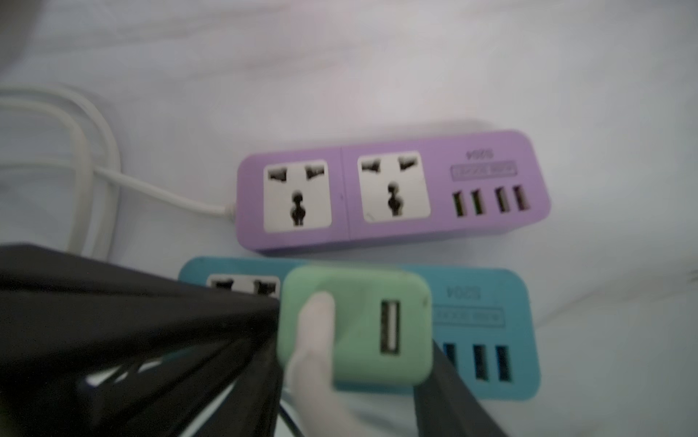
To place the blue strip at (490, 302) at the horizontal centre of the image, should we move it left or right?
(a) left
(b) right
a
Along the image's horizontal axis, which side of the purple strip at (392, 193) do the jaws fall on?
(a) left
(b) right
a
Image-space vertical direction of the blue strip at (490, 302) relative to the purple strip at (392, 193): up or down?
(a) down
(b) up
a
